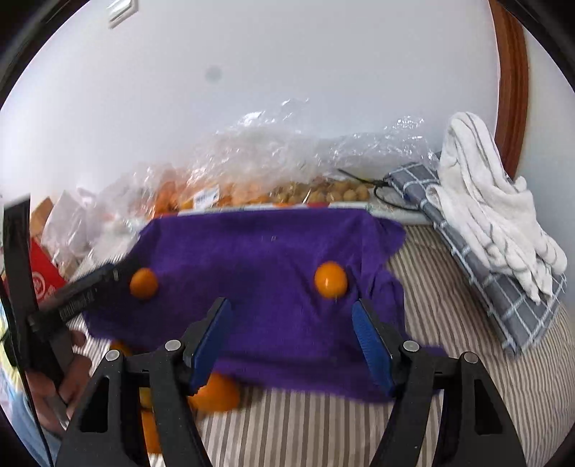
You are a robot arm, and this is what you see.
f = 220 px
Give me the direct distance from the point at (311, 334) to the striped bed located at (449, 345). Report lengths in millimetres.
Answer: 137
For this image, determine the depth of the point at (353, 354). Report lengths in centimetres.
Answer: 16.4
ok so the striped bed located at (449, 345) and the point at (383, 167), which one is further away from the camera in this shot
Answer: point at (383, 167)
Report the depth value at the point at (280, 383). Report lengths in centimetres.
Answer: 14.2
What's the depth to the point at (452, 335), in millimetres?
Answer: 162
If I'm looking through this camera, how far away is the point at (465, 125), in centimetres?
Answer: 20.1
